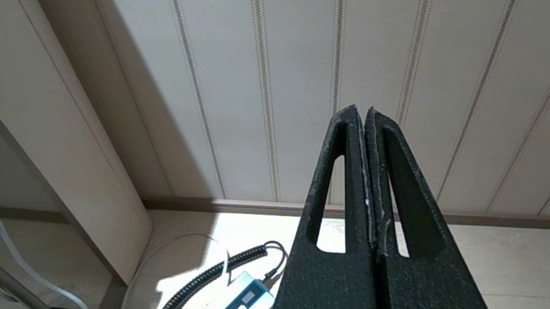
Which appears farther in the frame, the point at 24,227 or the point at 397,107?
the point at 24,227

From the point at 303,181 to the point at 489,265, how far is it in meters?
0.338

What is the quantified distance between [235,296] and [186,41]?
0.375m

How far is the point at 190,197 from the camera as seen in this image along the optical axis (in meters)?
0.823

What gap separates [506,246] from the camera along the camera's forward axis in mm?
689

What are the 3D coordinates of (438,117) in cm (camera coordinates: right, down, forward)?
(22.0, -5.0, 55.2)

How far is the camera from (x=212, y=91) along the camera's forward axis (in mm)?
601

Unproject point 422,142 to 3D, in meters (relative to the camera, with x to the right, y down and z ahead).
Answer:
(0.212, -0.017, 0.592)

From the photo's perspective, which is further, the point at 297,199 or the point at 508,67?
the point at 297,199

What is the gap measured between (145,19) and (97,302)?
1.560 feet

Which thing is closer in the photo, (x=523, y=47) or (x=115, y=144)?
(x=523, y=47)

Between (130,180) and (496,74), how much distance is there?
579mm

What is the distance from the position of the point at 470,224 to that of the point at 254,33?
1.670 ft

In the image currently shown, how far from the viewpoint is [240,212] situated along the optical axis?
2.677 feet

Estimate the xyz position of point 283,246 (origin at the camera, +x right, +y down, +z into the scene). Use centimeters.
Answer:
(1.7, 15.3, 72.0)

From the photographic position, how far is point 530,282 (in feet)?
2.108

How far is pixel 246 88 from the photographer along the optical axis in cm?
58.2

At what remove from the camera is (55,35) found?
1.892 feet

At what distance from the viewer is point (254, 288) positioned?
65.6cm

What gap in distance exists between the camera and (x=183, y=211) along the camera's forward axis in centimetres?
83.9

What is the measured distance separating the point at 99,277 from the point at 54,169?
11.85 inches
